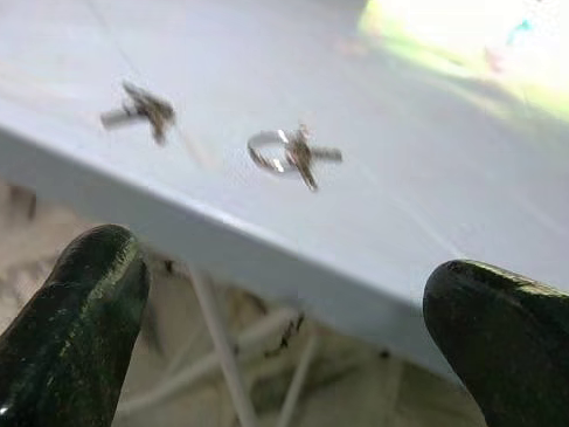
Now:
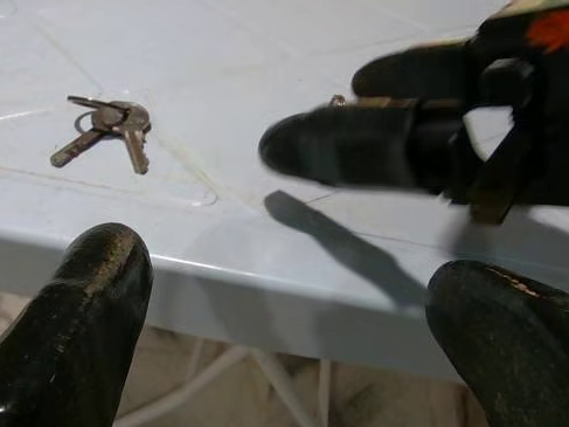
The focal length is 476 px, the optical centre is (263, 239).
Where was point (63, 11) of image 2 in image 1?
[138, 36]
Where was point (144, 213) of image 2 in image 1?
[150, 162]
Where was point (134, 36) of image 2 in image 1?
[182, 63]
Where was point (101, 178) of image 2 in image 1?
[128, 137]
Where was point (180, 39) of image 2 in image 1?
[215, 72]
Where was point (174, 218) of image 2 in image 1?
[169, 169]
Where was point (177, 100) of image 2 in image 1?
[197, 106]
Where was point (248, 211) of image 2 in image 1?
[219, 178]
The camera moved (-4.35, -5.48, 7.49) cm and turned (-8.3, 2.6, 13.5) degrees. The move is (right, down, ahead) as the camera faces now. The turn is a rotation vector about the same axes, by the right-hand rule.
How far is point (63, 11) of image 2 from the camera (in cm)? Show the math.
In image 1: (138, 36)
Lens distortion: small
Without the rotation = (138, 36) rotated by (8.3, -2.6, -13.5) degrees = (48, -13)
Parallax in y = -13 - 11 = -24 px
Pixels from centre = -13 - 239 = -252 px
Depth = (focal length × move down - pixels from centre × move ahead) / parallax = (476 × (-5.48) - (-252) × 7.49) / (-24) = (-2608.48 - (-1887.48)) / (-24) = -721 / (-24) = 30.0 cm
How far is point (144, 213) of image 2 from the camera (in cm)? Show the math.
In image 1: (150, 162)
Lens distortion: small
Without the rotation = (150, 162) rotated by (8.3, -2.6, -13.5) degrees = (99, 121)
Parallax in y = 121 - 213 = -92 px
Pixels from centre = 121 - 239 = -118 px
Depth = (focal length × move down - pixels from centre × move ahead) / parallax = (476 × (-5.48) - (-118) × 7.49) / (-92) = (-2608.48 - (-883.82)) / (-92) = -1724.66 / (-92) = 18.7 cm
